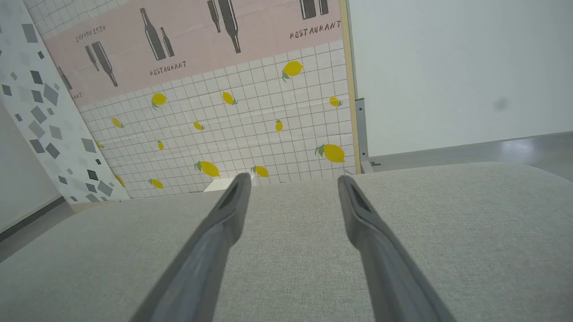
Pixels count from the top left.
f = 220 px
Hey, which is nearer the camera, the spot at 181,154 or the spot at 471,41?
Going with the spot at 471,41.
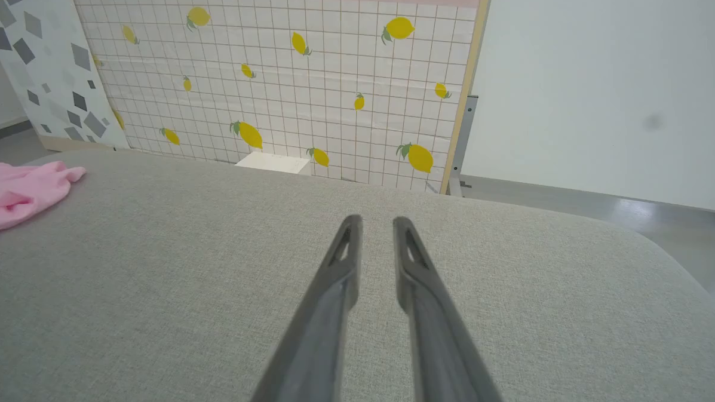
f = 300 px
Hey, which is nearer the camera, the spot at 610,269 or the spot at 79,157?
Going with the spot at 610,269.
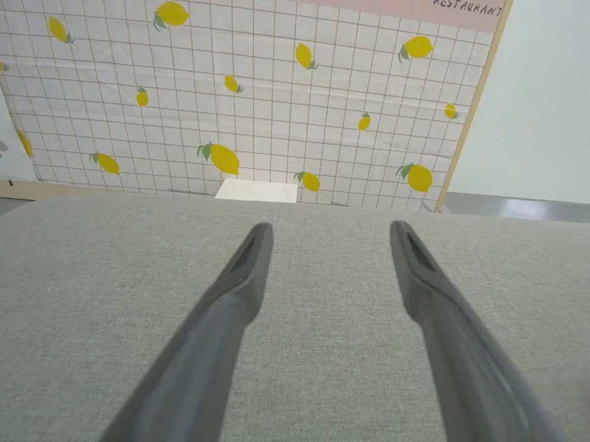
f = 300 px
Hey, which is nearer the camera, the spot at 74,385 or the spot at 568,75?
Going with the spot at 74,385.
